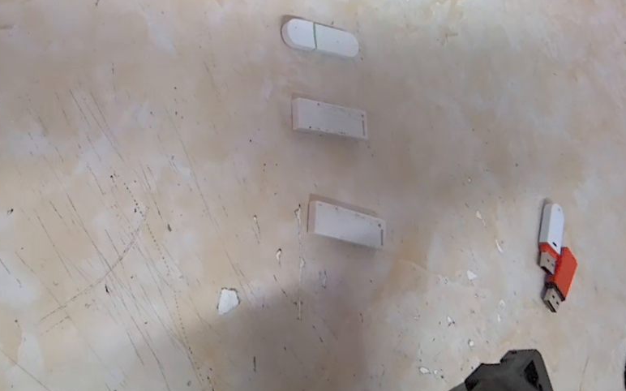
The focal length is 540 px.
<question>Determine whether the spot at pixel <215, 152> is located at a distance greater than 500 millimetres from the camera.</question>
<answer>No.</answer>
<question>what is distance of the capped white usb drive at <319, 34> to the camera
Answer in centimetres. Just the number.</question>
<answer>34.2</answer>
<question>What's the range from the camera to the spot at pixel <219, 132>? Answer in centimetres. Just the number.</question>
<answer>29.2</answer>
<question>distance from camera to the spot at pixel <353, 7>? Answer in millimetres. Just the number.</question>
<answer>376</answer>
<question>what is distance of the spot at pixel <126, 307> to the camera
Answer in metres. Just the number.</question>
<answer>0.248</answer>
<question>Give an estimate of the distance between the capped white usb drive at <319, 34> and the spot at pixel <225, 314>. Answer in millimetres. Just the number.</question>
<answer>169</answer>
